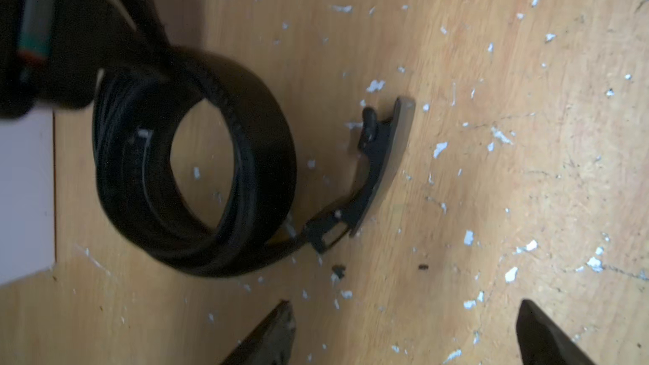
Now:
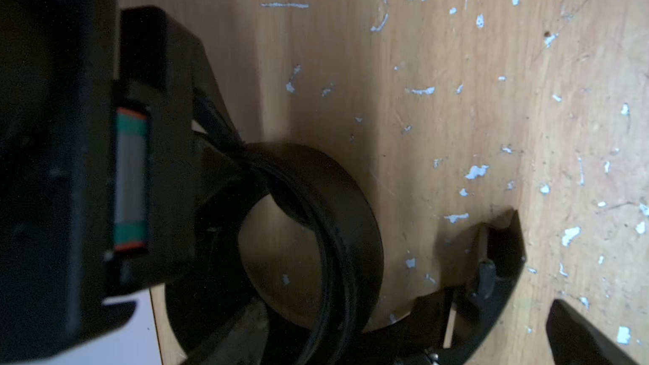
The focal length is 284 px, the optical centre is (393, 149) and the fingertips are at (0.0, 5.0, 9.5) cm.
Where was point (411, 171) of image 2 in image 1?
[323, 80]
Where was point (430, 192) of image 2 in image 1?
[336, 100]
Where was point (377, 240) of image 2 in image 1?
[286, 137]
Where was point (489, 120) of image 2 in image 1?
[391, 41]
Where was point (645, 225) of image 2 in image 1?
[493, 145]
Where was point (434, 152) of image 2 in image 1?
[343, 64]
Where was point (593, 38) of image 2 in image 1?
out of view
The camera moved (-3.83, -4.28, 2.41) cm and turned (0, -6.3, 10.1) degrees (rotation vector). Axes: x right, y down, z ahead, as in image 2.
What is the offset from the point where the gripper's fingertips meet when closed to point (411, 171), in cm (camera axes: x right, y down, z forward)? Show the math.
Match in image 1: (323, 80)
Lens distortion: small
Corrected for the turn = (323, 80) rotated by (0, 6.3, -10.1) degrees = (345, 92)
Shift in y = 92 − 171 = -79 px
Pixels from centre = 92 − 149 = -57 px
Depth = (focal length × move down − pixels from centre × move ahead) ÷ shift = (284 × (-4.28) − (-57) × 2.41) ÷ (-79) = (-1215.52 − (-137.37)) ÷ (-79) = -1078.15 ÷ (-79) = 13.6 cm
Right of the camera = (x − centre x) × depth ÷ focal length = (411 − 393) × 13.6 ÷ 284 = 0.9 cm
Down from the camera = (y − centre y) × depth ÷ focal length = (171 − 149) × 13.6 ÷ 284 = 1.1 cm
Offset = (right, down, depth) − fingertips = (0.9, 1.1, 13.6) − (0.0, 5.0, 9.5) = (0.9, -3.9, 4.1) cm
Between the fingers? no
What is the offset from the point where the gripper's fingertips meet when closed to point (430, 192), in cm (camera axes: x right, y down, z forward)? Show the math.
Match in image 1: (336, 100)
Lens distortion: small
Corrected for the turn = (336, 100) rotated by (0, 6.3, -10.1) degrees = (360, 109)
Shift in y = 109 − 192 = -83 px
Pixels from centre = 109 − 149 = -40 px
Depth = (focal length × move down − pixels from centre × move ahead) ÷ shift = (284 × (-4.28) − (-40) × 2.41) ÷ (-83) = (-1215.52 − (-96.4)) ÷ (-83) = -1119.12 ÷ (-83) = 13.5 cm
Right of the camera = (x − centre x) × depth ÷ focal length = (430 − 393) × 13.5 ÷ 284 = 1.8 cm
Down from the camera = (y − centre y) × depth ÷ focal length = (192 − 149) × 13.5 ÷ 284 = 2.0 cm
Offset = (right, down, depth) − fingertips = (1.8, 2.0, 13.5) − (0.0, 5.0, 9.5) = (1.8, -3.0, 4.0) cm
Between the fingers? no
